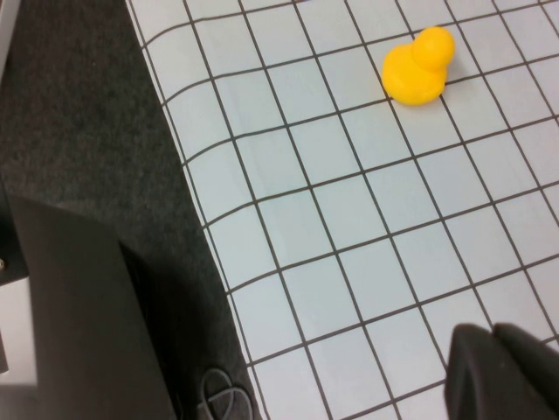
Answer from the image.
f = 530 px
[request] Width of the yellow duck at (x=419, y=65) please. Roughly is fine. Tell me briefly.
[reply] 0.04 m or so.
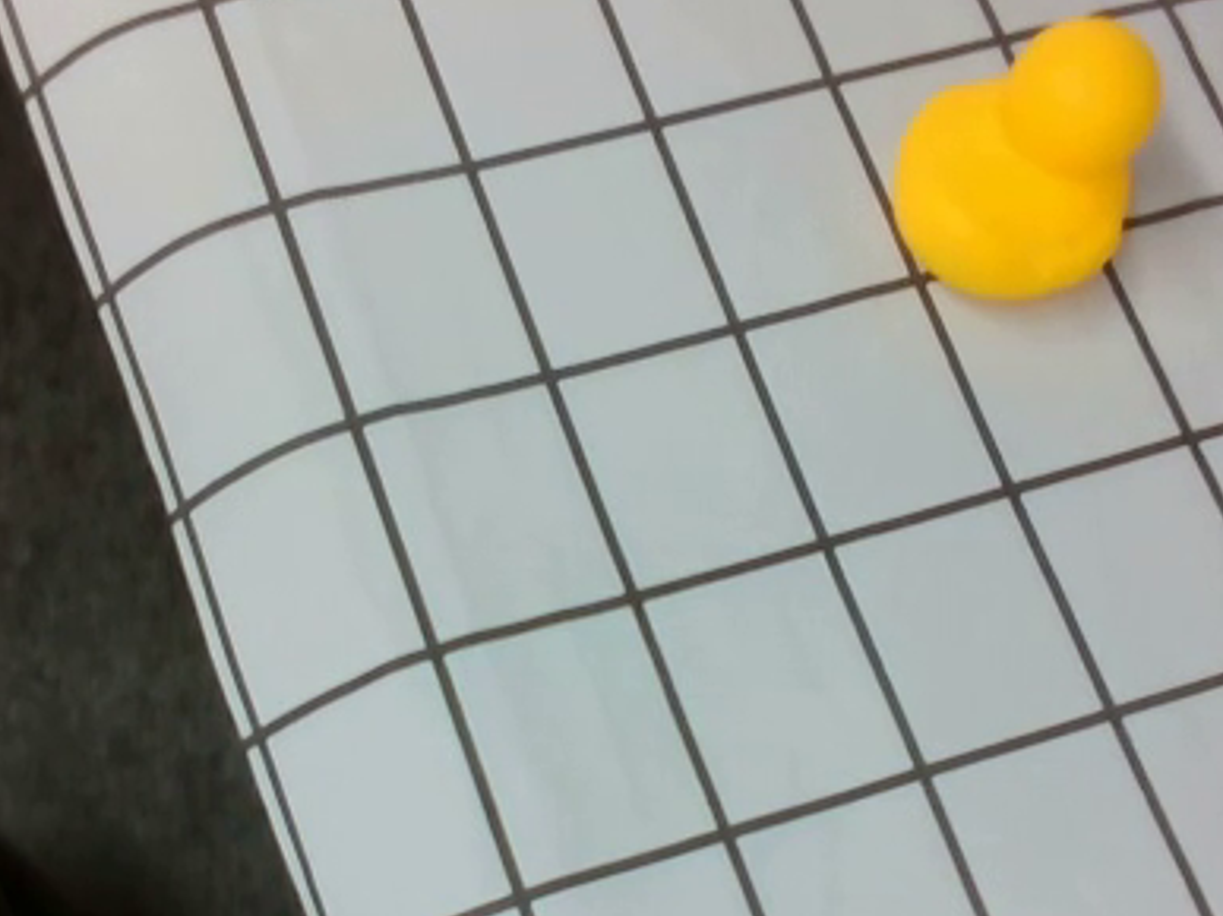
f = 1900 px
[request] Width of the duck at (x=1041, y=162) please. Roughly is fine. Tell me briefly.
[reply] 0.04 m or so.
